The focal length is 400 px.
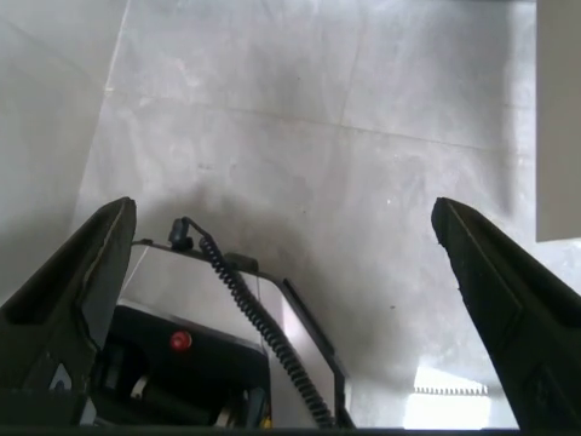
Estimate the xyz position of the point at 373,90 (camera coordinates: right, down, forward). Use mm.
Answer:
(158, -245, 777)

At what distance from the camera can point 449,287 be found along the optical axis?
0.714m

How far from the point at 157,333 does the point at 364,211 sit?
0.424m

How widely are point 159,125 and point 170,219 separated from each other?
218 mm

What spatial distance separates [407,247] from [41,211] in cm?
76.6

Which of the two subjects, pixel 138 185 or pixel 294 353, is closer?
pixel 294 353

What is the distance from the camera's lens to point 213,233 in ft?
2.688

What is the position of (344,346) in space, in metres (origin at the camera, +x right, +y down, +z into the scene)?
(0.099, 0.238, 0.749)

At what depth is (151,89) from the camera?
88.8cm

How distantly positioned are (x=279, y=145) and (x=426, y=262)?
35.5cm

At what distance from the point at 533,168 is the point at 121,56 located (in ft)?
2.900

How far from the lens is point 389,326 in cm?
73.5

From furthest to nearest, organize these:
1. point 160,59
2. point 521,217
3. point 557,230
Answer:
point 160,59, point 521,217, point 557,230

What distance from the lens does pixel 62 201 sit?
2.889 ft

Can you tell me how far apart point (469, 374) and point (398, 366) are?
11.3 cm

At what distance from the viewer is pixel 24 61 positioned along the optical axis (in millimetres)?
701

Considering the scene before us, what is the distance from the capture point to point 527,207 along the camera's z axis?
2.310 feet

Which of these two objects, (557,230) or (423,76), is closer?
(557,230)

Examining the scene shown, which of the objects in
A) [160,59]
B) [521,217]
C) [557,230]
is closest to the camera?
[557,230]

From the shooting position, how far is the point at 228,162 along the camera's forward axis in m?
0.828

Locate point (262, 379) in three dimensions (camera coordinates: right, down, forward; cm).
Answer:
(-3.8, 21.2, 52.1)

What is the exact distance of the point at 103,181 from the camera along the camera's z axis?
89.7 centimetres
